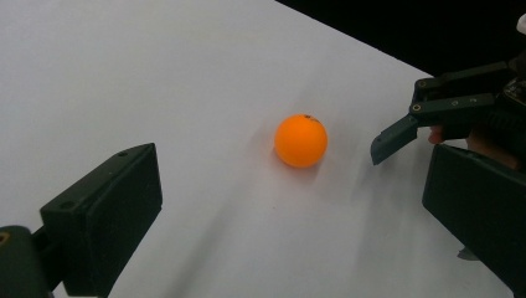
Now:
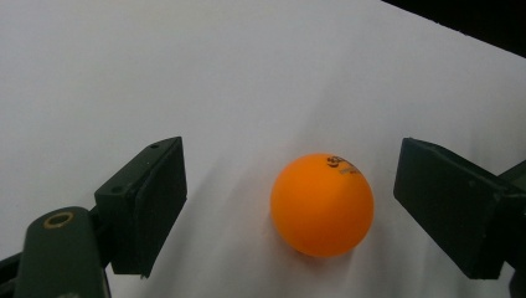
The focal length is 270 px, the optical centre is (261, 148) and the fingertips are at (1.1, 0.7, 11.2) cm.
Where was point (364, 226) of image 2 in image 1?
[323, 147]
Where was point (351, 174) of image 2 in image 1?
[315, 123]
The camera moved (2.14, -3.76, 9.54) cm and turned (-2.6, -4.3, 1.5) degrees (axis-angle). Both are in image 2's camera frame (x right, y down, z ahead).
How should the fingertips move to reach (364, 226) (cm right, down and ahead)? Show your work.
Match in image 1: (323, 147)
Lens distortion: small
With the camera's turn undone = (323, 147) rotated by (2.6, 4.3, -1.5) degrees = (345, 133)
Shift in y = 133 − 226 = -93 px
Pixels from centre = 133 − 148 = -15 px
Depth = (focal length × move down − pixels from centre × move ahead) / shift = (270 × (-3.76) − (-15) × 9.54) / (-93) = (-1015.2 − (-143.1)) / (-93) = -872.1 / (-93) = 9.4 cm
Right of the camera = (x − centre x) × depth / focal length = (364 − 261) × 9.4 / 270 = 3.6 cm
Down from the camera = (y − centre y) × depth / focal length = (226 − 148) × 9.4 / 270 = 2.7 cm
From the fingertips = (right, down, depth) − fingertips = (3.6, 2.7, 9.4) − (1.1, 0.7, 11.2) = (2.5, 2.0, -1.8) cm
Between the fingers? maybe
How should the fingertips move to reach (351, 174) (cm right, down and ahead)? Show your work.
Match in image 1: (315, 123)
Lens distortion: small
With the camera's turn undone = (315, 123) rotated by (2.6, 4.3, -1.5) degrees = (336, 108)
Shift in y = 108 − 174 = -66 px
Pixels from centre = 108 − 148 = -40 px
Depth = (focal length × move down − pixels from centre × move ahead) / shift = (270 × (-3.76) − (-40) × 9.54) / (-66) = (-1015.2 − (-381.6)) / (-66) = -633.6 / (-66) = 9.6 cm
Right of the camera = (x − centre x) × depth / focal length = (351 − 261) × 9.6 / 270 = 3.2 cm
Down from the camera = (y − centre y) × depth / focal length = (174 − 148) × 9.6 / 270 = 0.9 cm
From the fingertips = (right, down, depth) − fingertips = (3.2, 0.9, 9.6) − (1.1, 0.7, 11.2) = (2.1, 0.2, -1.6) cm
Between the fingers? maybe
